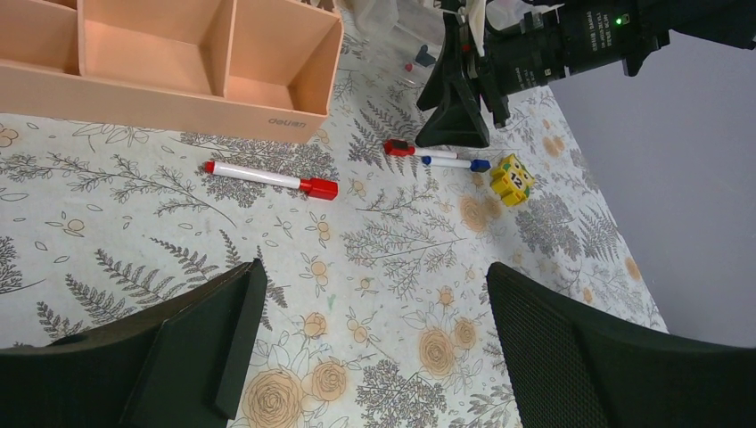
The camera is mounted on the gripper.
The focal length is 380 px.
If every pixel's x is replaced by image width minus x, does the blue-capped marker located at [479, 165] then sit to the right or left of the red marker located at [321, 189]? Answer: left
Rotate this picture by 180°. Which side is the red marker located at [321, 189] on relative to the blue-capped marker located at [479, 165], right or left? Answer: right
Does the blue-capped marker located at [479, 165] miss out on being the less distant of it and the red marker located at [321, 189] from the lens? Answer: yes
